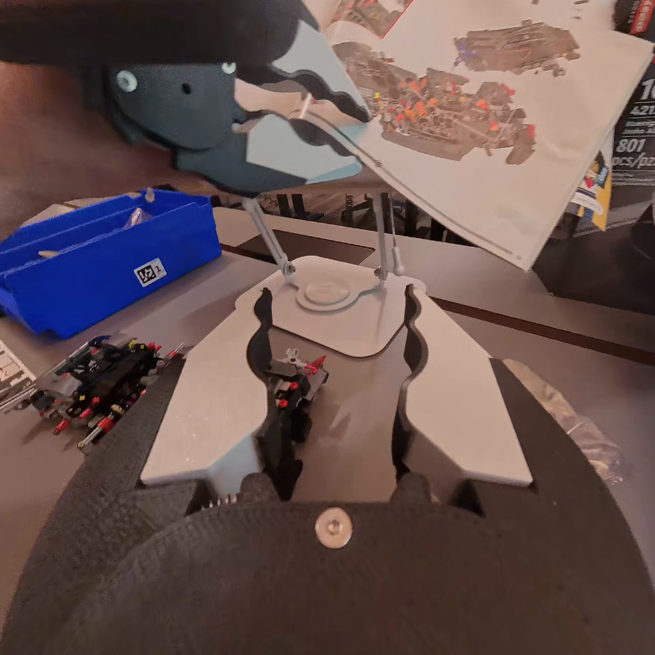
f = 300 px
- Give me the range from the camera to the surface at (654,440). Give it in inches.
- 8.4 in
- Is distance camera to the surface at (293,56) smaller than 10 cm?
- no
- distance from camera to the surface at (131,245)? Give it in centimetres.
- 42.8 cm
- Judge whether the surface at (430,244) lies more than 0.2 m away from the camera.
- yes
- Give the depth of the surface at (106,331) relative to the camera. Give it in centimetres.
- 41.3 cm
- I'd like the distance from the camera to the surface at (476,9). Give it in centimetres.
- 23.4 cm
